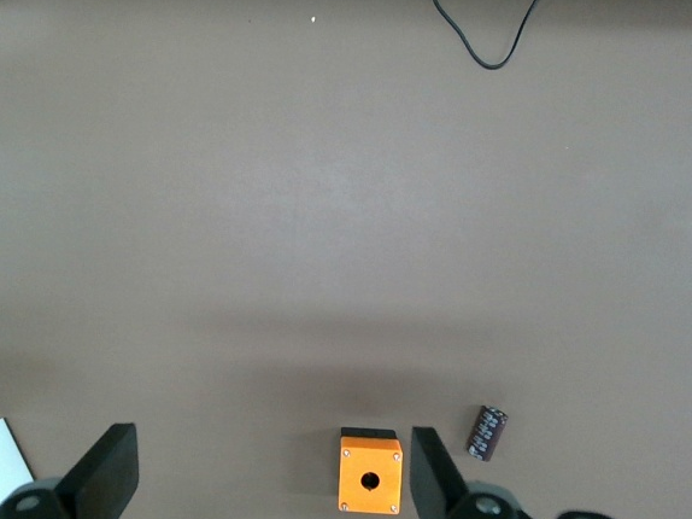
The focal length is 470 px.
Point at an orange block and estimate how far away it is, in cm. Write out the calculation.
Pixel: (371, 460)
Edge pixels: (368, 512), (372, 437)
Apparent span = sqrt((372 - 368)**2 + (512 - 437)**2) = 75 px
Physical span ~ 8.4 cm
Distance from the camera = focal length * physical span / apparent span = 470 * 8.4 / 75 = 52.6 cm
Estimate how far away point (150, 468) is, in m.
0.629
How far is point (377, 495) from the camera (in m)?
0.544
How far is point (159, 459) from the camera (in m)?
0.627
